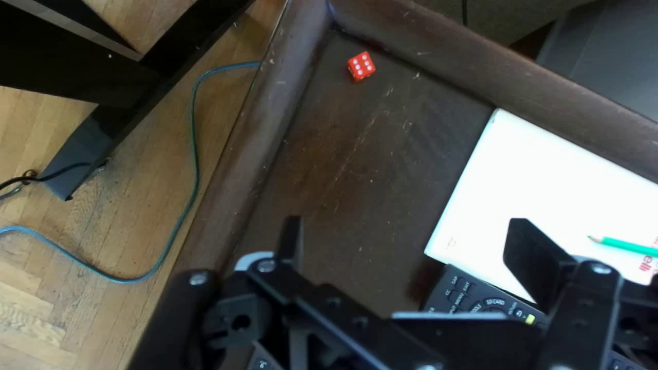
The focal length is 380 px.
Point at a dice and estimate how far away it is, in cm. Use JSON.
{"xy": [361, 66], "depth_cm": 27.0}
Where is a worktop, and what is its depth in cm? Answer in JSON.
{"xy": [349, 170], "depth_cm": 29.0}
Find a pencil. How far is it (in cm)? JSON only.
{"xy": [624, 245], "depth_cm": 29.3}
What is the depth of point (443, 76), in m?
0.28
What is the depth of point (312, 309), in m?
0.09
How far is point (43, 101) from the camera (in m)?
0.90
